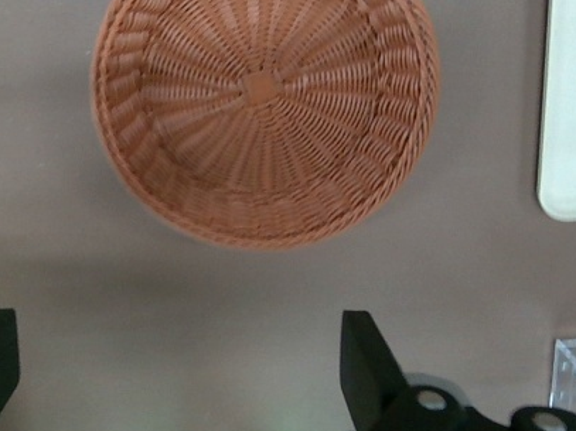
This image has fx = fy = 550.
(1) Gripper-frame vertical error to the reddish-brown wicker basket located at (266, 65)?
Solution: 6.5 cm up
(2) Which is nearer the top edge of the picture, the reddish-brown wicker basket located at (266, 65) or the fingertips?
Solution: the reddish-brown wicker basket located at (266, 65)
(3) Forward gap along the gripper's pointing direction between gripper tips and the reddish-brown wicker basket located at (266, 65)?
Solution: 35.1 cm
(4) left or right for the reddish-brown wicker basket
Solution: right
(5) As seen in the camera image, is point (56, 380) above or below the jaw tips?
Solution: below
